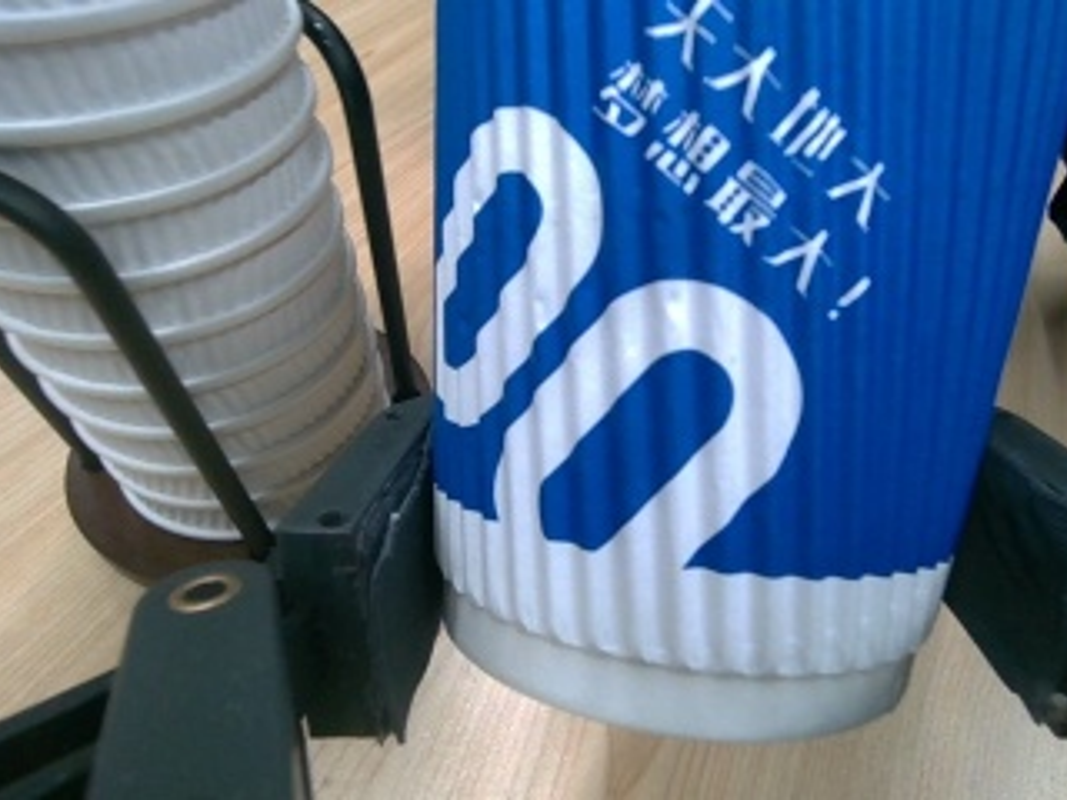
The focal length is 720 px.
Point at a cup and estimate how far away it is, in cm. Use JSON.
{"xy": [745, 175], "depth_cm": 5.3}
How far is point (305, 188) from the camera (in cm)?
15.1
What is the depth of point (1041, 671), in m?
0.072
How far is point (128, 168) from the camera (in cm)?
12.0
